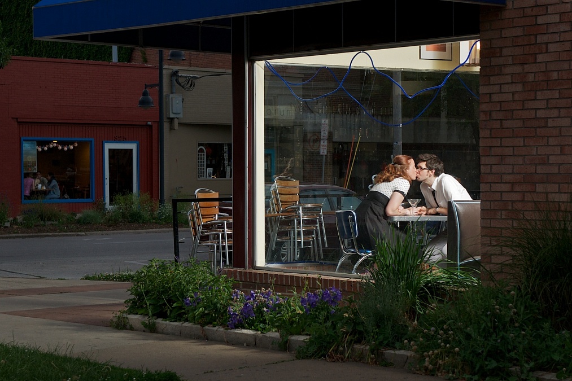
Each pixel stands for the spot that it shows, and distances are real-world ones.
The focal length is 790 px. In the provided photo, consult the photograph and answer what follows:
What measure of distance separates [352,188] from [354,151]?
406mm

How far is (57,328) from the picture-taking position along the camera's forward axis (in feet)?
26.1

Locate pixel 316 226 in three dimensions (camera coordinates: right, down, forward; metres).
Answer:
(0.35, 0.41, 8.97)

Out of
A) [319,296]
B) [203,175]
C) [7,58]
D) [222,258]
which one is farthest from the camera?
[203,175]

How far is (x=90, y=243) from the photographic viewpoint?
64.2 feet

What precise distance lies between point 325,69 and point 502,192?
9.14 feet

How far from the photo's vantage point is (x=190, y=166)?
100 feet

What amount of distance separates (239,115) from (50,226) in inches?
621

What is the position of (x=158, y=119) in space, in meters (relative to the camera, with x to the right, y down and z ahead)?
(-4.68, -2.60, 28.98)

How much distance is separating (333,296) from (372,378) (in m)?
1.26

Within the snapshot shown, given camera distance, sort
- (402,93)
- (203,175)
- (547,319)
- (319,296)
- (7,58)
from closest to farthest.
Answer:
(547,319)
(319,296)
(402,93)
(7,58)
(203,175)

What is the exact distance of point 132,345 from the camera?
7.01 m

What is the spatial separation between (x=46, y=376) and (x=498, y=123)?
421 centimetres

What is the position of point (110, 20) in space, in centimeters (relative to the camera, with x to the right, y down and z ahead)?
(-190, -184, 854)

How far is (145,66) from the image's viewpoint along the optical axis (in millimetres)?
28906

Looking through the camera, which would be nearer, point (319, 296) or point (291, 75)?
point (319, 296)

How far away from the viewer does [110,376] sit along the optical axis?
5.51 m

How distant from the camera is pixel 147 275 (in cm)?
802

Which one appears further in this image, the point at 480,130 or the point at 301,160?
the point at 301,160

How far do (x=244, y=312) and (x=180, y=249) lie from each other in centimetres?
1076

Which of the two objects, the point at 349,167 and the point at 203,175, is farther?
the point at 203,175

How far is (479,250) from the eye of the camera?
298 inches

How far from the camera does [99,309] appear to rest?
30.8ft
